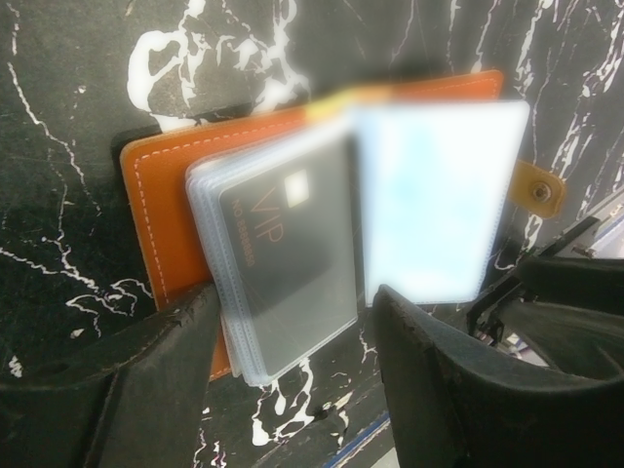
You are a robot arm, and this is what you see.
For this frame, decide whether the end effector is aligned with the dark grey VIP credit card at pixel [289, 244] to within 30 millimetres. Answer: Yes.
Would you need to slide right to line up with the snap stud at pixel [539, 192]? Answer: Yes.
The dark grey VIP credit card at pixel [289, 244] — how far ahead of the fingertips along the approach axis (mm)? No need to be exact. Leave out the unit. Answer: 9
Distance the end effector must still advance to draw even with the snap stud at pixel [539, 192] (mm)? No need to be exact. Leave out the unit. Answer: 64
